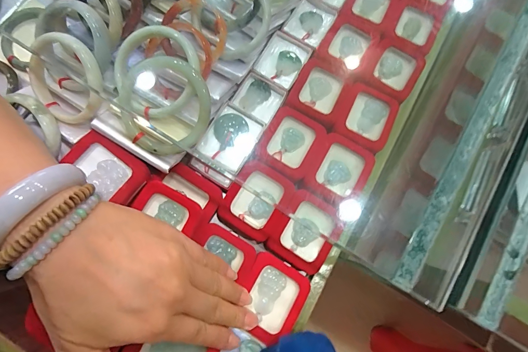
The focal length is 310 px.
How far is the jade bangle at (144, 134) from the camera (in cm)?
25.9
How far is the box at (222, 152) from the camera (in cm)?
30.1
